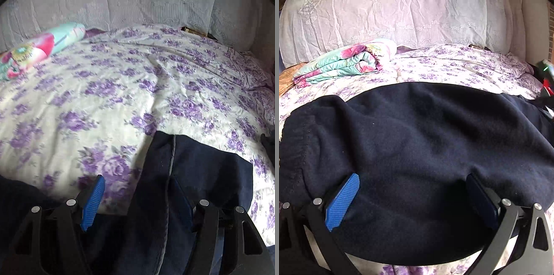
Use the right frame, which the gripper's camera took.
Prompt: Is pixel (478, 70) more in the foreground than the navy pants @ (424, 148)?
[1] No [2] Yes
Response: [1] No

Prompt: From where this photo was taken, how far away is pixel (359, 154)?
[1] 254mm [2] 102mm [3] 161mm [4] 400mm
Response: [2] 102mm

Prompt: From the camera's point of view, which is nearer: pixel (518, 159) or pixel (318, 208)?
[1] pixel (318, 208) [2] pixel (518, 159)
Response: [1] pixel (318, 208)

